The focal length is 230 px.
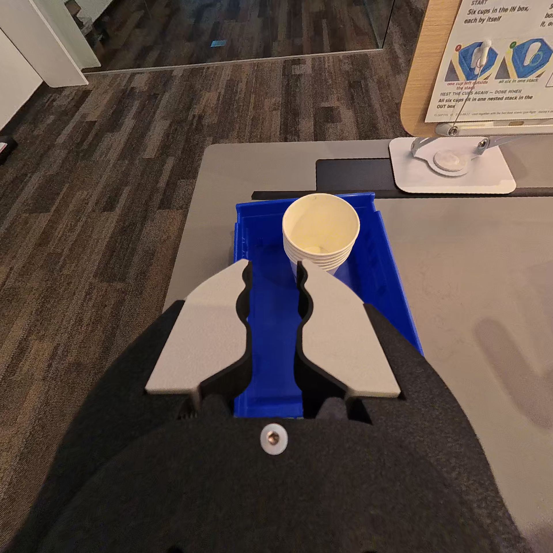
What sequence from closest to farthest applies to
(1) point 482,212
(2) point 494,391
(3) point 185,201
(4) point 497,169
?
(2) point 494,391 → (1) point 482,212 → (4) point 497,169 → (3) point 185,201

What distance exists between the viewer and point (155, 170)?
162.6cm

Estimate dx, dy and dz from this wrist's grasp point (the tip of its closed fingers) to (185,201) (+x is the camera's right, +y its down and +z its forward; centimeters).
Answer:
(-58.2, -47.4, 133.9)

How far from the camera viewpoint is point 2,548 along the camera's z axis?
2.751 ft

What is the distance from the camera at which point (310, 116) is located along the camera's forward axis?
1761mm

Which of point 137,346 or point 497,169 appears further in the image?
point 497,169

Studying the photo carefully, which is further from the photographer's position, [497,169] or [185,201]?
[185,201]

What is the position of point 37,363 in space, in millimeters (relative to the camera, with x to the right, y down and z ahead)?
(-1145, 414, 1111)

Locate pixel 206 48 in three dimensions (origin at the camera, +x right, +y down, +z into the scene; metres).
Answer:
(-0.713, -2.334, 2.379)

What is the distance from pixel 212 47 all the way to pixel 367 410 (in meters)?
3.39

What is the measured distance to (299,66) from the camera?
81.96 inches

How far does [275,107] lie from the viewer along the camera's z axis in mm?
1840

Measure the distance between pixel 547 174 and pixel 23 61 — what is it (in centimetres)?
364.1

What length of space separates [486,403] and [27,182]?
2645 mm

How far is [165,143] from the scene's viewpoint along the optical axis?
1752 millimetres

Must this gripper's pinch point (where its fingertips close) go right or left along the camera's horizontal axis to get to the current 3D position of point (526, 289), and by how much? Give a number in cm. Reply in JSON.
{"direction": "right", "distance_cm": 40.3}

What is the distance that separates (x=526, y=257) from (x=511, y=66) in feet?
0.94

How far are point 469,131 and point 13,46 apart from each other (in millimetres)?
3497

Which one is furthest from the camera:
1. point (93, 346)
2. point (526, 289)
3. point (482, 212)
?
point (93, 346)

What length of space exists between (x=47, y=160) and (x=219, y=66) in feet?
5.55

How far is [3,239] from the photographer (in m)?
1.47

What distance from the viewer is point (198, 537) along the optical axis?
3.7 cm

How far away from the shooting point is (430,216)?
44.5cm

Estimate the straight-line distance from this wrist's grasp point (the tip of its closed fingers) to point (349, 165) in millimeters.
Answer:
473

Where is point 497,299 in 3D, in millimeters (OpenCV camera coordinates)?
(352, 37, 370)

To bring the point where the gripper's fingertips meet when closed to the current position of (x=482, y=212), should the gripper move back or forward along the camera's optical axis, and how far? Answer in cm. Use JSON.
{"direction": "forward", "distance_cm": 29.7}

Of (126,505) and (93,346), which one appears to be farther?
(93,346)
